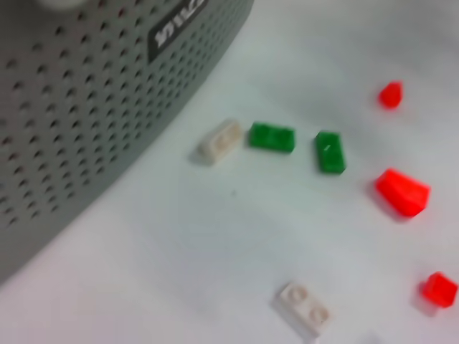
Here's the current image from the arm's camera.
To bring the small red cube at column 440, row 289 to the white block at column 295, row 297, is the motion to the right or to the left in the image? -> Left
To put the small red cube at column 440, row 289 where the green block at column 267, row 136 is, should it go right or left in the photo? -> Left
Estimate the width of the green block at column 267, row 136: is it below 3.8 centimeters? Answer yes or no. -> Yes
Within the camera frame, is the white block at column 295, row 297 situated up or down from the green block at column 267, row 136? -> Down
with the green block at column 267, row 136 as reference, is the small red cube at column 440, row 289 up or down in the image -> Down
